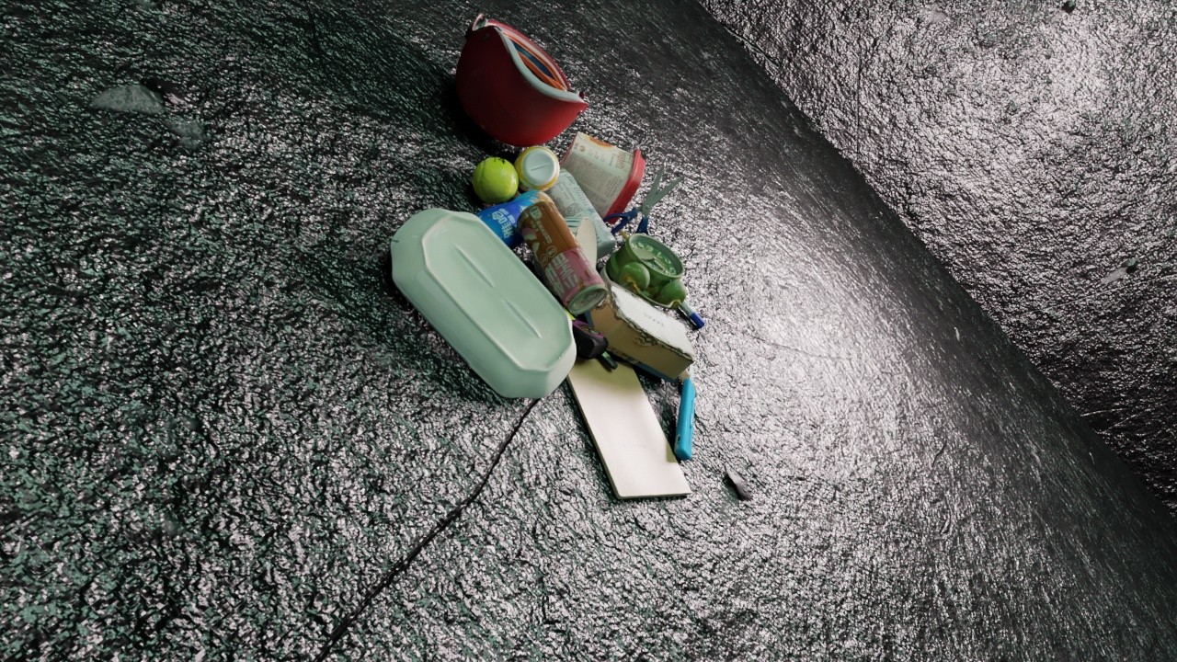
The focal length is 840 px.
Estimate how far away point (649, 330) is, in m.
1.169
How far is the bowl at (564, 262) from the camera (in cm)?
116.6
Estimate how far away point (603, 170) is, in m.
1.327
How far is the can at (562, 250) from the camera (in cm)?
107.1
